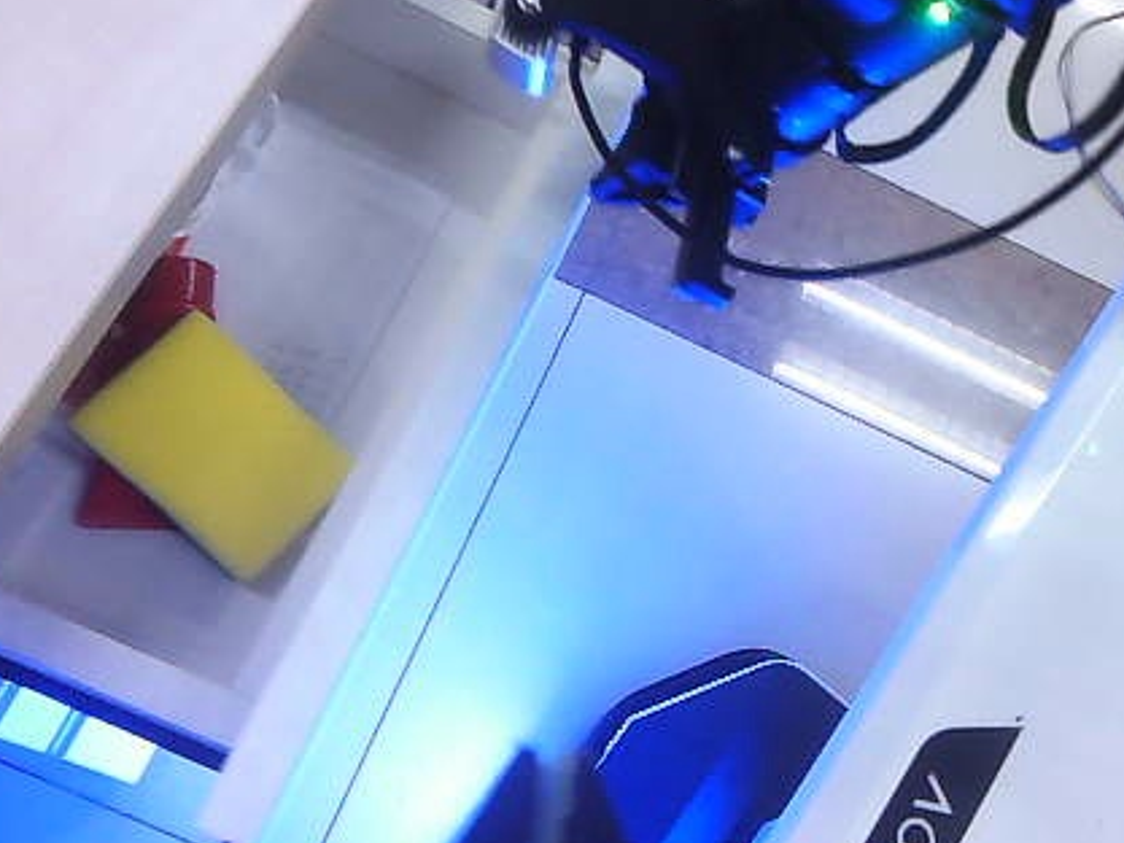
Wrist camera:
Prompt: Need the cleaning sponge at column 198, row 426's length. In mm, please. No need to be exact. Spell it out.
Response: Ninety-nine millimetres.

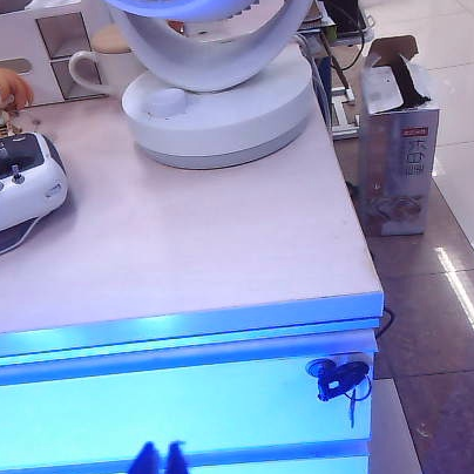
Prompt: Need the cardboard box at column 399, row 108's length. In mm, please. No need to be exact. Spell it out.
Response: Five hundred forty-five millimetres.

